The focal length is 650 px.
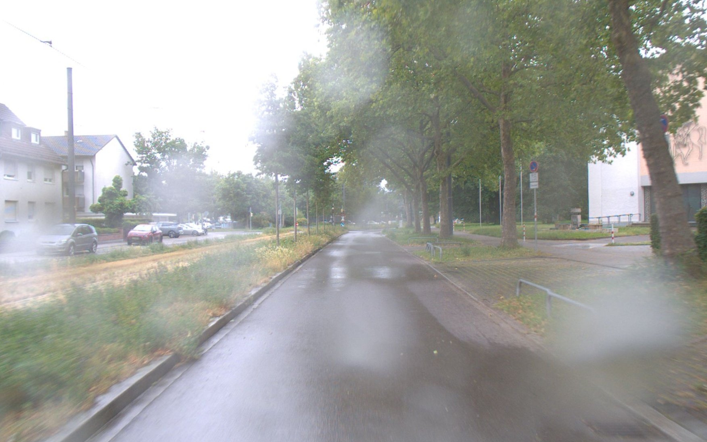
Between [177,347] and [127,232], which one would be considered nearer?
[177,347]

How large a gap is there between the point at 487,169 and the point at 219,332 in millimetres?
40156

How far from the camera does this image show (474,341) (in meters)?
8.44

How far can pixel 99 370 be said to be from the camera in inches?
226

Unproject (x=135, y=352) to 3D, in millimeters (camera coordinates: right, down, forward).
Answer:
(-2140, 1230, 6427)

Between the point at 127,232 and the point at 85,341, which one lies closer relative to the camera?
the point at 85,341

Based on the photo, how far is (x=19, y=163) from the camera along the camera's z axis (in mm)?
47372

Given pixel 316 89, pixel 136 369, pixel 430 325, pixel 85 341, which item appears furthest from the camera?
pixel 316 89

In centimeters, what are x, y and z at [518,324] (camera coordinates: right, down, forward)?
(244, 145, 963)

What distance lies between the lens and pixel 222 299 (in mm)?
10306

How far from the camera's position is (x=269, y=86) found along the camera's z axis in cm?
2430

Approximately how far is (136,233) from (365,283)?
36.8 meters

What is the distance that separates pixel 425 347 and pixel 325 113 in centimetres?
2809

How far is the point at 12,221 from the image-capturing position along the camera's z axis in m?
46.6

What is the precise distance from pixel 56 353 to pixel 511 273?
41.8 feet

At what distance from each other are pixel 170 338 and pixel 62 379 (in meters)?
2.01

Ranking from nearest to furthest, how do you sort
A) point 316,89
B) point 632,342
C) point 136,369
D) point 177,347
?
point 136,369, point 177,347, point 632,342, point 316,89

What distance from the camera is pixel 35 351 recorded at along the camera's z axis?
5.29m

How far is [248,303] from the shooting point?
11273 mm

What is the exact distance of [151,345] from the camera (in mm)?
6818

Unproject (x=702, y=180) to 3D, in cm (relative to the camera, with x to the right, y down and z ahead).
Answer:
(2991, -327, 5548)

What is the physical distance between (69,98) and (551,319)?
4191cm

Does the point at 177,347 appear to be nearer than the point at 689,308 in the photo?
Yes
